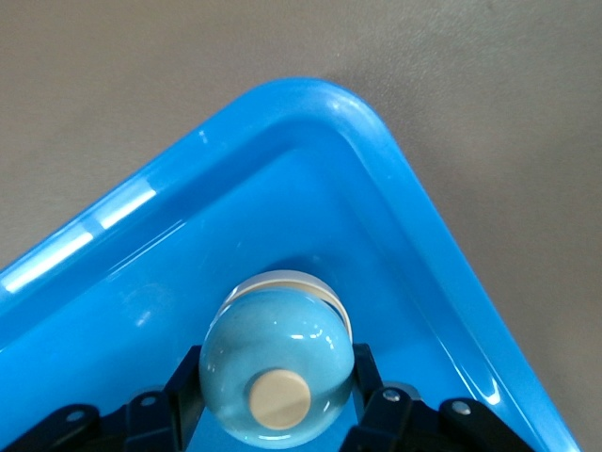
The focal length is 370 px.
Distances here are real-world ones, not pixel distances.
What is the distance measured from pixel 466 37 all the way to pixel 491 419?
14.0cm

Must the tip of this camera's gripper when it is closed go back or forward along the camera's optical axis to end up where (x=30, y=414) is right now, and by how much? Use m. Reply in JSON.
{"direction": "forward", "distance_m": 0.020}

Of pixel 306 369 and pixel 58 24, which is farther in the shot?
pixel 58 24

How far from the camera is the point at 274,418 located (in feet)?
0.382

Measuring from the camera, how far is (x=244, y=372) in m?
0.120

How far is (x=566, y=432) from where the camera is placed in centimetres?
14.7

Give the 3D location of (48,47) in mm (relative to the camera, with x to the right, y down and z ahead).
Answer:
(-107, -76, 152)

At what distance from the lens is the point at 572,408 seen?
0.181m

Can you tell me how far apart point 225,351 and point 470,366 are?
10.7cm

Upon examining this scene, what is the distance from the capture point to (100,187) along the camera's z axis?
6.43 inches

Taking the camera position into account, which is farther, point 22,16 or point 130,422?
point 22,16

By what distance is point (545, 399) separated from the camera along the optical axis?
0.145 m

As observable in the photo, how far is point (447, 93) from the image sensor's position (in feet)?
0.499

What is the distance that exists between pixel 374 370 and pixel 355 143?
8.2cm

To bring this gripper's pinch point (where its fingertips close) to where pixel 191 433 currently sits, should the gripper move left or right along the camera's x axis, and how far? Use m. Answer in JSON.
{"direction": "left", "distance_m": 0.029}

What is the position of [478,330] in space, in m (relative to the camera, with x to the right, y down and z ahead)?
(0.067, 0.039, 0.139)

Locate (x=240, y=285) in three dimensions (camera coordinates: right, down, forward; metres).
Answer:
(-0.027, 0.025, 0.158)

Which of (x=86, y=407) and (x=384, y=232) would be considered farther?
(x=384, y=232)

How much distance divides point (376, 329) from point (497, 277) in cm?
6.1

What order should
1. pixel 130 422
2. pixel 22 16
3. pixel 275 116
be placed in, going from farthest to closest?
1. pixel 22 16
2. pixel 275 116
3. pixel 130 422

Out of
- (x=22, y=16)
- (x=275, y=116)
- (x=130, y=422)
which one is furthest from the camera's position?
(x=22, y=16)

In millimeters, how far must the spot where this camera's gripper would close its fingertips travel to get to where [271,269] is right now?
41

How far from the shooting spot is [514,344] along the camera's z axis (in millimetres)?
140

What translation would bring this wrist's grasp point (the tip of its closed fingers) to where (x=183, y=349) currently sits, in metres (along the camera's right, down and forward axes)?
(-0.047, -0.001, 0.011)

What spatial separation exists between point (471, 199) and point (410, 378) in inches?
3.49

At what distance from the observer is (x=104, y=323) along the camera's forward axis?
0.568 feet

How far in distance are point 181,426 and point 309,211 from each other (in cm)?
9.3
